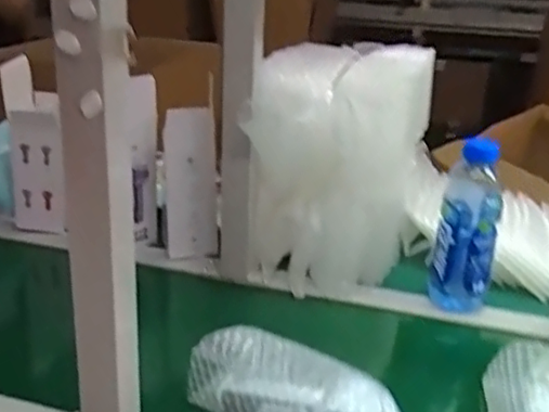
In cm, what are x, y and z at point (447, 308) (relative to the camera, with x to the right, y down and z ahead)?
(21.9, 12.9, 86.5)

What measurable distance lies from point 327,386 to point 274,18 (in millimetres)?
2402

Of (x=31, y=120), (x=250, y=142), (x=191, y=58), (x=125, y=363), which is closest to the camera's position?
(x=125, y=363)

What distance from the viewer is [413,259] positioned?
967 millimetres

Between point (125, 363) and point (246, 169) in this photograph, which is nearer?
point (125, 363)

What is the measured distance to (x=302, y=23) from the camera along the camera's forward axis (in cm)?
288.6

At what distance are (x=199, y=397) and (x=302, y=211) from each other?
273mm

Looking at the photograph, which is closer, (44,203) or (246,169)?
(246,169)

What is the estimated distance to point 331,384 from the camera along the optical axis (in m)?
0.605

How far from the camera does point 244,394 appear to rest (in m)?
0.628

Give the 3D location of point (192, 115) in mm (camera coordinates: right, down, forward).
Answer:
(-109, -120, 895)

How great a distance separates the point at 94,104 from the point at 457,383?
64.0 centimetres

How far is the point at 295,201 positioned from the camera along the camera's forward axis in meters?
0.828

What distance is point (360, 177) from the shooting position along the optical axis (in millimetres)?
791

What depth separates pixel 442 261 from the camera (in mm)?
824

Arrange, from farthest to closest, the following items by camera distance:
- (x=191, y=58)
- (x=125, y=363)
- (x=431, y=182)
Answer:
(x=191, y=58), (x=431, y=182), (x=125, y=363)

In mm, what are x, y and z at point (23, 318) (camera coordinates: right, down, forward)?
(-392, 175, 1042)

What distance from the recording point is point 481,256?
0.812 metres

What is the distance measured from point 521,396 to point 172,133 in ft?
1.741

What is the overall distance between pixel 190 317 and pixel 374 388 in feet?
1.292

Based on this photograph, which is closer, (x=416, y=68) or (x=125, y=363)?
(x=125, y=363)

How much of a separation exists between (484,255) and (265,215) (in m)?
0.267

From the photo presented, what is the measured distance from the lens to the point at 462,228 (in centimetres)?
80.9
